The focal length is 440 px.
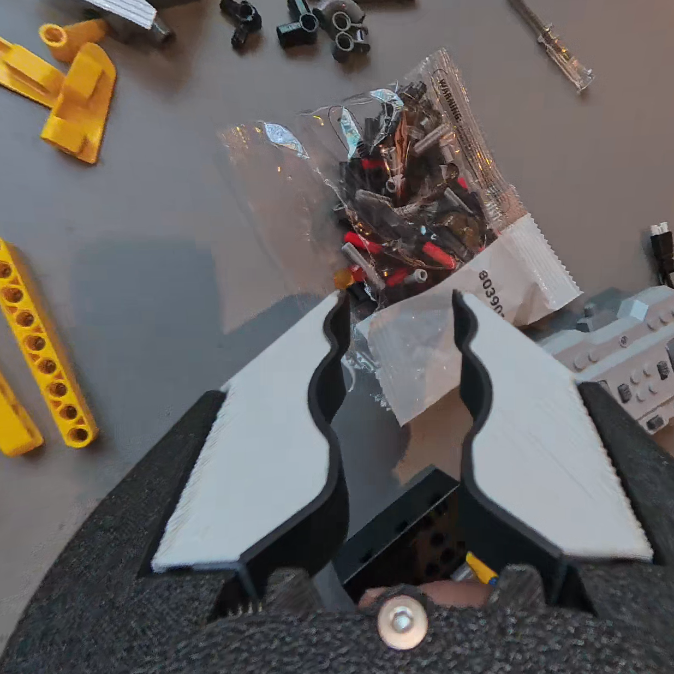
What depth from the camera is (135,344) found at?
0.556 feet

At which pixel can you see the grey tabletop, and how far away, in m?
[166,202], 0.173 m

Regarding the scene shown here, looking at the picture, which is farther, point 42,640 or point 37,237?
point 37,237

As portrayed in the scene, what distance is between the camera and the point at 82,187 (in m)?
0.168

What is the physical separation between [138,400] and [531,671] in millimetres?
153

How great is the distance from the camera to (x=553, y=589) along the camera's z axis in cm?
6.0

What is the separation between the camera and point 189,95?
17.5 cm

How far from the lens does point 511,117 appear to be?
0.202m

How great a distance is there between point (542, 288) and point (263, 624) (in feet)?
0.610

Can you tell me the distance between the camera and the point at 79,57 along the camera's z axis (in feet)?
0.526

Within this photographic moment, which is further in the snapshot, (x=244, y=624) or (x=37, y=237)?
(x=37, y=237)

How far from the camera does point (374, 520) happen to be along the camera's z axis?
0.592 ft

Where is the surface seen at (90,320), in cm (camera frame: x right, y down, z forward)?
(-8.1, -0.6, 16.7)

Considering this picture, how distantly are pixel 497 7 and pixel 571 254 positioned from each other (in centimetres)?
12.3

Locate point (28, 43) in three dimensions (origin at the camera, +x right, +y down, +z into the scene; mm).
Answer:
(-99, -97, 167)

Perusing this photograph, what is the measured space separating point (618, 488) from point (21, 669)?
84mm

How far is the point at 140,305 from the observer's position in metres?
0.170
